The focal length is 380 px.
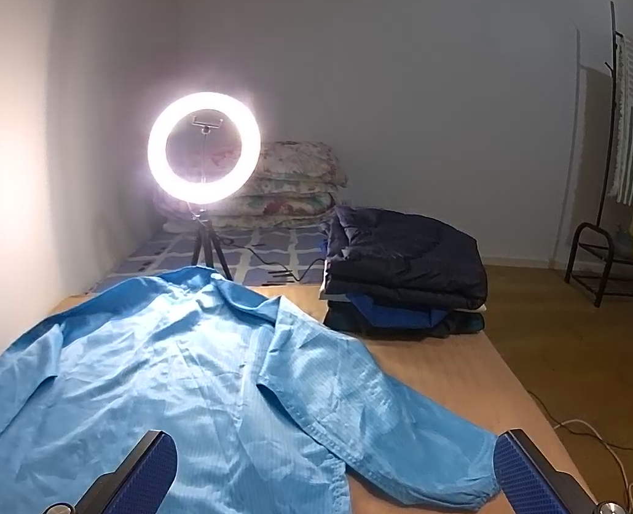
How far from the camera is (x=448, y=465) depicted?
1.124 ft

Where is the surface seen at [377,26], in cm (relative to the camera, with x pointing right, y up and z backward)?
(27.7, 118.7, -164.5)

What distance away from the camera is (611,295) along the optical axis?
168.6cm

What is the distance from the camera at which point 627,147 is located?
55.78 inches

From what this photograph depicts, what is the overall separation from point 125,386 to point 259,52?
1.677 meters

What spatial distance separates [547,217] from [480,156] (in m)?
0.581

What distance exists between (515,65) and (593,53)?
2.099 feet

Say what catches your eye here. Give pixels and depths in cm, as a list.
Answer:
- floor (577, 338): 128.7 cm
- blue jacket (171, 381): 52.8 cm
- dark folded clothes (405, 271): 60.6 cm

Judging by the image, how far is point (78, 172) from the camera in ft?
3.071

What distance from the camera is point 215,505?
0.317m

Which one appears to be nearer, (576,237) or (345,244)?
(345,244)

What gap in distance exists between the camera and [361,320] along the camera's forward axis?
66.7 centimetres

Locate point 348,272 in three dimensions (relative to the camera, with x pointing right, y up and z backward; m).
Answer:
(0.052, -0.025, -0.621)

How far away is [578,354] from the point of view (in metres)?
1.177

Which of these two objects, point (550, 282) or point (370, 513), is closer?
point (370, 513)

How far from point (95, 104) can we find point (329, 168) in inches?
33.81

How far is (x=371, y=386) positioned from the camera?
0.479 metres
